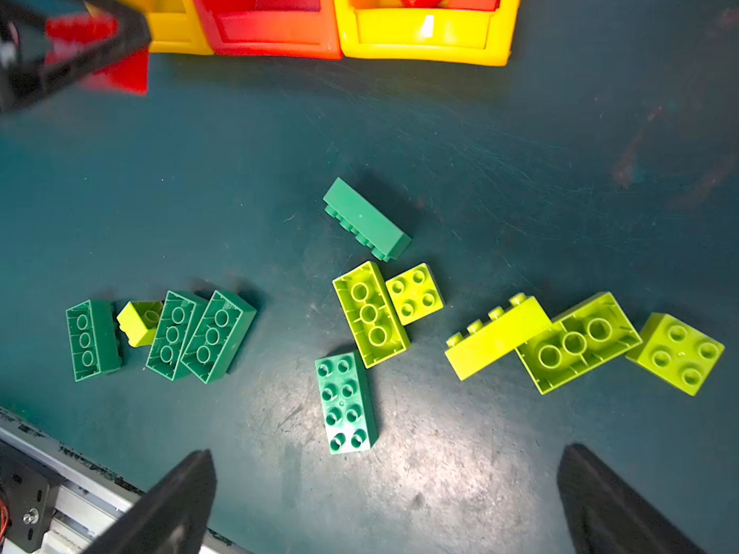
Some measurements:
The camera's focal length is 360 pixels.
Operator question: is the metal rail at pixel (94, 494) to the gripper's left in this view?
yes
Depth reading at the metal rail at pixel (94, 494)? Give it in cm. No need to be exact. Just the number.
33
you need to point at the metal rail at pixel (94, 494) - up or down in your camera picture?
down
